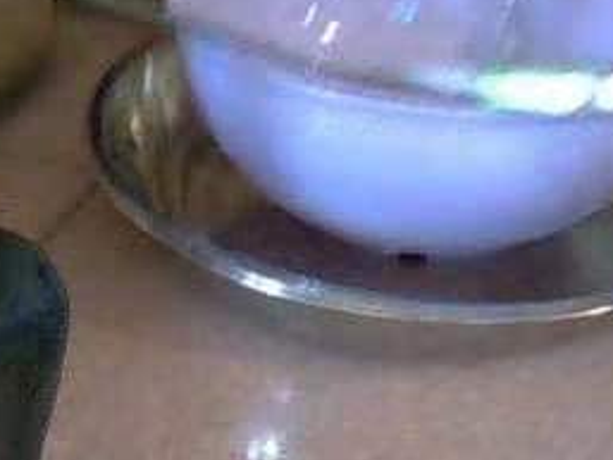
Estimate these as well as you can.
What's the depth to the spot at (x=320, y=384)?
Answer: 22.8 centimetres
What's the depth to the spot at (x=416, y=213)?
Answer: 22.1 centimetres
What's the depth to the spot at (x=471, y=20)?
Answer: 31.9 centimetres
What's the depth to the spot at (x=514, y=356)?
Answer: 24.0 centimetres
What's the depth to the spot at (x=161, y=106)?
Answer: 28.6 centimetres
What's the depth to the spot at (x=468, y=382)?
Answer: 23.1 centimetres
